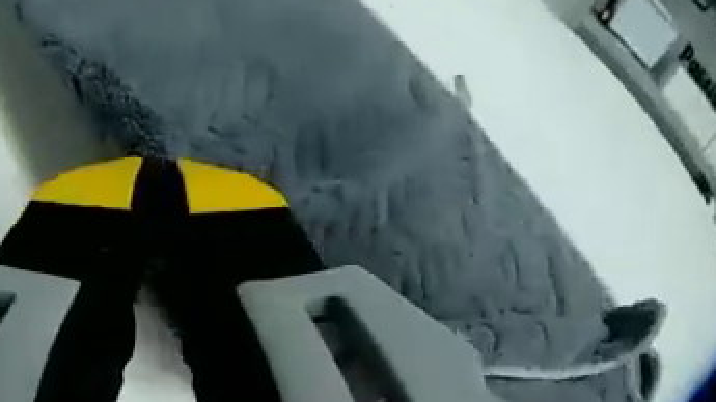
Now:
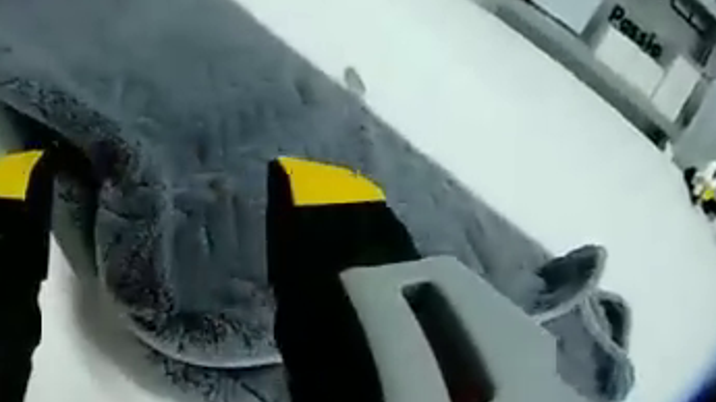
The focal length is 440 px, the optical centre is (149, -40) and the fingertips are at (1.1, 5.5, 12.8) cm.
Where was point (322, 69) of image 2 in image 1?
[434, 73]
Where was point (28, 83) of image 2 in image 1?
[123, 62]
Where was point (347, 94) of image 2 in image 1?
[456, 103]
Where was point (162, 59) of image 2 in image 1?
[280, 46]
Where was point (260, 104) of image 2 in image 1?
[375, 107]
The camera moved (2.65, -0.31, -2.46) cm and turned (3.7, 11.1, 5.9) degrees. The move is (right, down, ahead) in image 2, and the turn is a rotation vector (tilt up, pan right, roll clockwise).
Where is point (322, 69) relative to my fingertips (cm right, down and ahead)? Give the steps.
Same point in image 1: (434, 73)
Lens distortion: too large to triangulate
Depth ≈ 34.7 cm
Right of the camera ≈ 14.7 cm
Down from the camera ≈ 9.3 cm
Offset = (right, down, depth) − fingertips = (14.7, 9.3, 34.7) − (1.1, 5.5, 12.8) = (13.6, 3.8, 21.9) cm
Between the fingers? no
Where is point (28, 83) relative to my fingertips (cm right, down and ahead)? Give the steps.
Same point in image 1: (123, 62)
Lens distortion: too large to triangulate
Depth ≈ 19.2 cm
Right of the camera ≈ -5.6 cm
Down from the camera ≈ 5.7 cm
Offset = (right, down, depth) − fingertips = (-5.6, 5.7, 19.2) − (1.1, 5.5, 12.8) = (-6.7, 0.2, 6.4) cm
Between the fingers? no
